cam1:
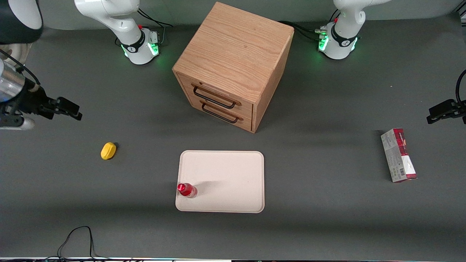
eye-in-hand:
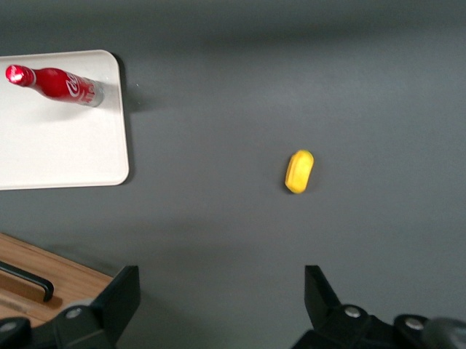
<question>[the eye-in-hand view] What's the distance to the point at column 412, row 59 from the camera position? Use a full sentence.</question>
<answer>The camera depth at the point at column 412, row 59 is 53.3 centimeters.</answer>
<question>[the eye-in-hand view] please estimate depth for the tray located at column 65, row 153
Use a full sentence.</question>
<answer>Relative to the camera, the tray located at column 65, row 153 sits at a depth of 57.0 centimeters.</answer>
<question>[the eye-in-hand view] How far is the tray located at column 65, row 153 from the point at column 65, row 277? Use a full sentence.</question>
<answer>The straight-line distance between the tray located at column 65, row 153 and the point at column 65, row 277 is 25.0 centimeters.</answer>
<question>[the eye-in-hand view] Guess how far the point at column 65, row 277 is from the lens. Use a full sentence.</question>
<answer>The photo places the point at column 65, row 277 at a depth of 55.2 centimeters.</answer>
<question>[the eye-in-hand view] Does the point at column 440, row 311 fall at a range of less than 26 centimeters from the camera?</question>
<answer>no</answer>
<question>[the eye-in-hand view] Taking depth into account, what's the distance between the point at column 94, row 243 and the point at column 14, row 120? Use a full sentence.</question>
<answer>The direct distance between the point at column 94, row 243 and the point at column 14, row 120 works out to 29.8 centimeters.</answer>
